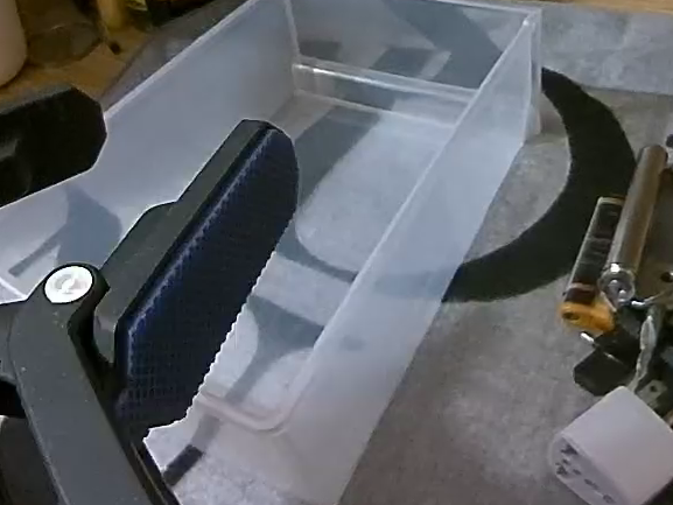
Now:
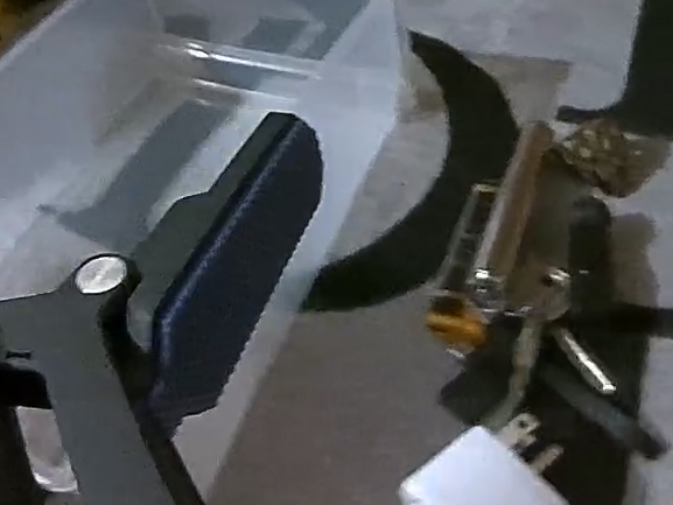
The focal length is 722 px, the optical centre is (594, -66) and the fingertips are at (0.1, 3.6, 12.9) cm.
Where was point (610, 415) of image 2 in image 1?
out of view
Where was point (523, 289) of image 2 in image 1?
[646, 284]
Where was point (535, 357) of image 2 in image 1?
[657, 340]
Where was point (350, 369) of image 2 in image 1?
[493, 349]
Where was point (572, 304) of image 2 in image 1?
out of view
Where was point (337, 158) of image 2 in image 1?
[473, 171]
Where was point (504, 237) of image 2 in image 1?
[631, 240]
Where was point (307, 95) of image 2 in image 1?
[454, 117]
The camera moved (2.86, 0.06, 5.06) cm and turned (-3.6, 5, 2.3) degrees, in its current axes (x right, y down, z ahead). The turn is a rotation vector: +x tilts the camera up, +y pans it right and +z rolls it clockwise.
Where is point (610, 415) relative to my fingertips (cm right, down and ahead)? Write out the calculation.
In image 1: out of view, so can't triangulate
Depth by eye ~ 19.5 cm
Right of the camera ~ 0.5 cm
Down from the camera ~ 15.5 cm
From the fingertips = (right, down, depth) - fingertips = (0.5, 15.5, 19.5) - (0.1, 3.6, 12.9) = (0.4, 11.9, 6.6) cm
Would closing now pinch that exact spot? no
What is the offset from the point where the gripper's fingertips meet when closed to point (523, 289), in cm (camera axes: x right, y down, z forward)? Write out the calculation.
In image 1: (646, 284)
Lens distortion: too large to triangulate
Depth by eye ~ 23.4 cm
Right of the camera ~ -2.5 cm
Down from the camera ~ 12.7 cm
From the fingertips = (right, down, depth) - fingertips = (-2.5, 12.7, 23.4) - (0.1, 3.6, 12.9) = (-2.6, 9.1, 10.5) cm
Would closing now pinch that exact spot? no
